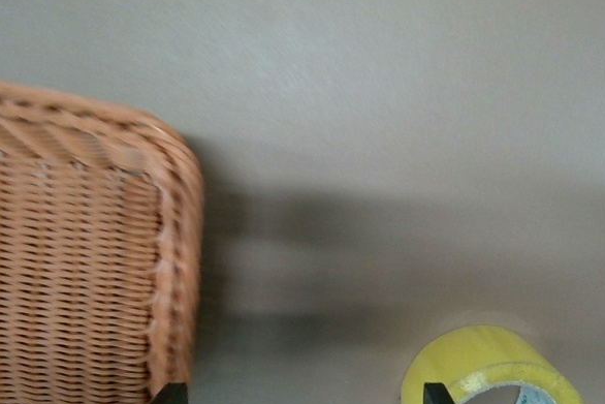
Swinging the camera right or left would put the brown basket at 99,183 farther from the centre of view. Which is it? -> Right.
Which side edge of the image is the tape not close to, right or left? -> Left.
